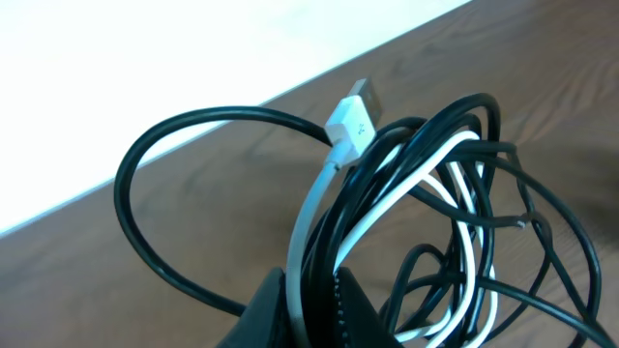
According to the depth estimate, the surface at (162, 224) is 48.7 centimetres from the camera.
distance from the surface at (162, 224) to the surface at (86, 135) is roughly 18.2 centimetres
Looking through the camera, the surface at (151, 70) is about 46.6 centimetres away.
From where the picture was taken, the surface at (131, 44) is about 43.0 centimetres away.
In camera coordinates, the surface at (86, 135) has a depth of 48.4 centimetres.
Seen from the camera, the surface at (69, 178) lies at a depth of 51.8 centimetres.
